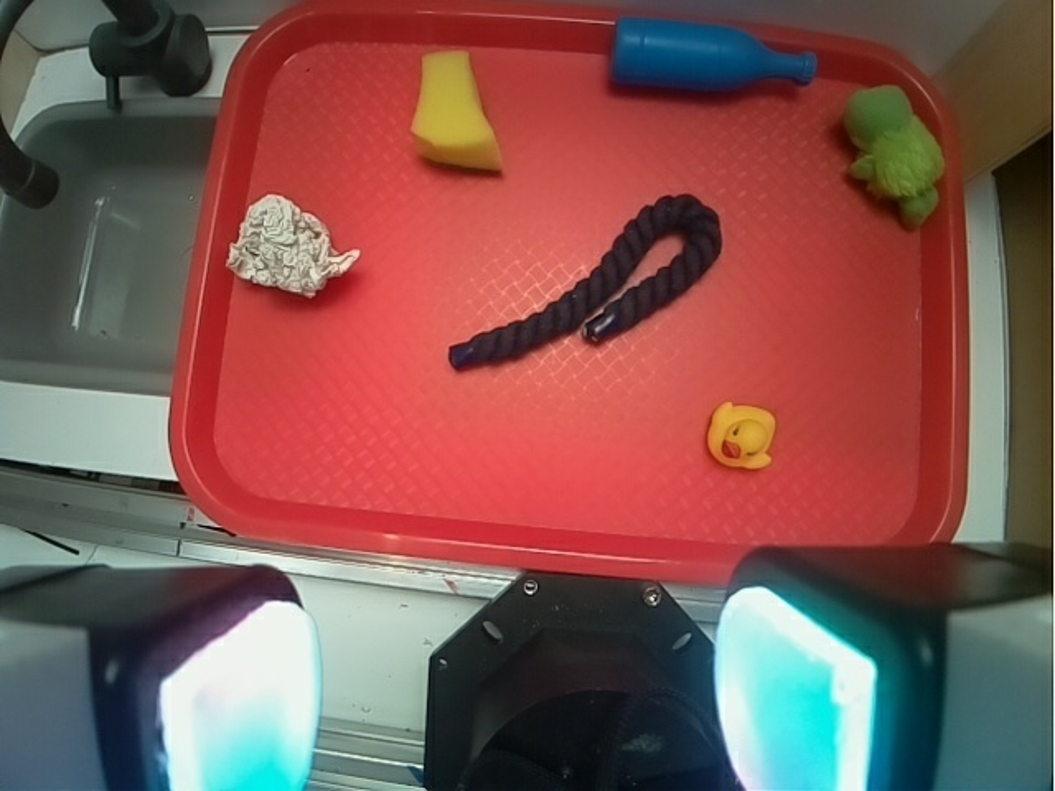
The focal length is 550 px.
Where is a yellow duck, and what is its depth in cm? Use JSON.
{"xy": [740, 435], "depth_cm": 26.7}
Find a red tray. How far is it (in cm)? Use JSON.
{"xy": [544, 536], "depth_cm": 27.8}
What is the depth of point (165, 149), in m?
0.309
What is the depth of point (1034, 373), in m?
0.268
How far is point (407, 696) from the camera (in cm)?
27.8
